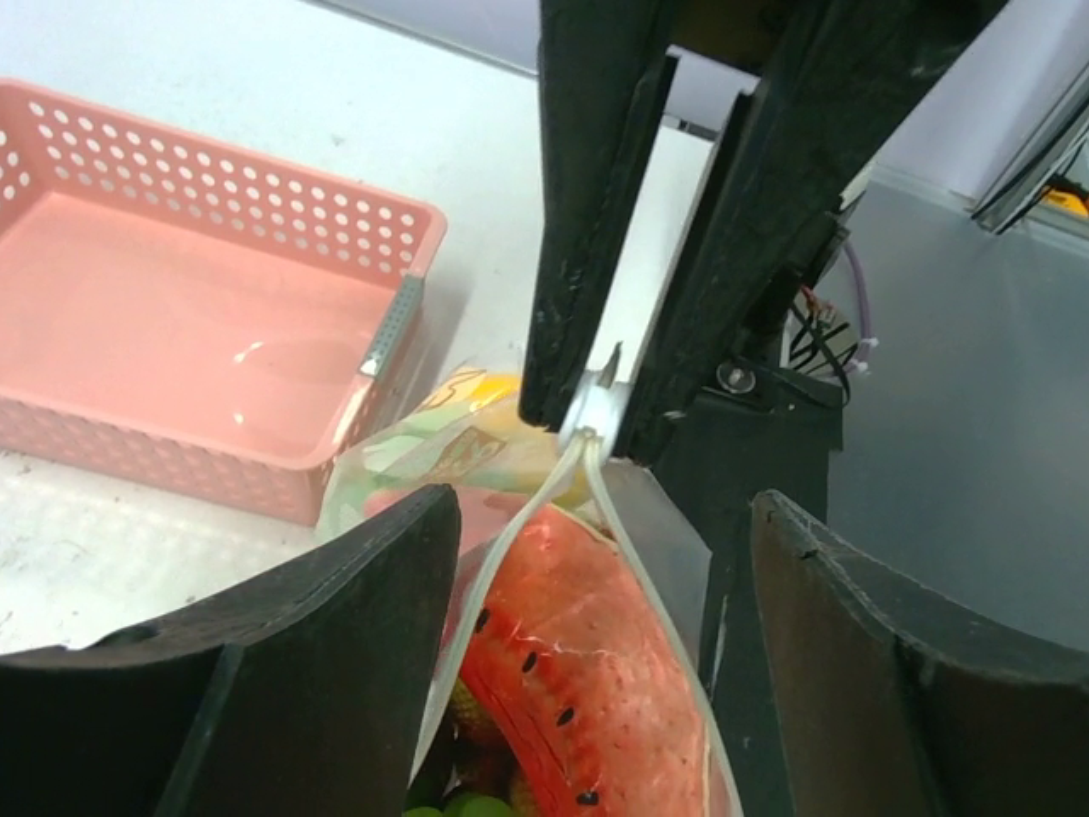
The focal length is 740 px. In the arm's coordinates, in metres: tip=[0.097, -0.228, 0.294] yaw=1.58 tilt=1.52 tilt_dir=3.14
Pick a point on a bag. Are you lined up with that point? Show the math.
Bag: pixel (565, 651)
Going straight down, the gripper lands at: (603, 501)
Offset right in the picture ≈ 0.009 m, after correcting for the viewing angle (in raw pixels, the point is left of the landing spot)
Offset up in the picture ≈ -0.003 m
Picture right, in the arm's axes = (cos(yaw), sin(yaw)) = (cos(1.58), sin(1.58)) = (-0.009, 1.000)
Picture up, in the arm's axes = (-sin(yaw), cos(yaw)) = (-1.000, -0.009)
Move = offset right × picture right + offset up × picture up = 0.009 × (-0.009, 1.000) + (-0.003) × (-1.000, -0.009) = (0.003, 0.009) m
Goal = tip + move = (0.097, -0.228) + (0.003, 0.009) = (0.100, -0.219) m
Length of the move = √(0.003² + 0.009²) = 0.009 m
Lined up (within 0.02 m)? 0.009 < 0.02, so yes
